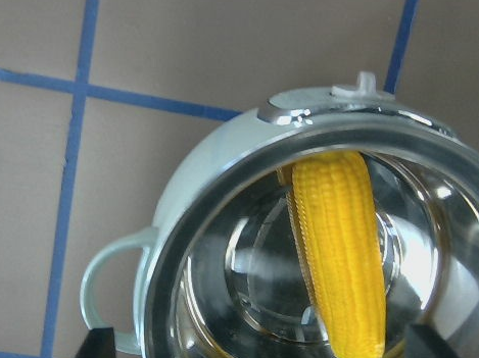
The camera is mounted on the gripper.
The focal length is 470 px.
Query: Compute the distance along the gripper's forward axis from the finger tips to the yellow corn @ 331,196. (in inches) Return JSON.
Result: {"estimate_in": 5.3}
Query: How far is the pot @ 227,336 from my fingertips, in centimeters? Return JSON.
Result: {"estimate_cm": 20.4}
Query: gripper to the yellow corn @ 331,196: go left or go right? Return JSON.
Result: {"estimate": "right"}
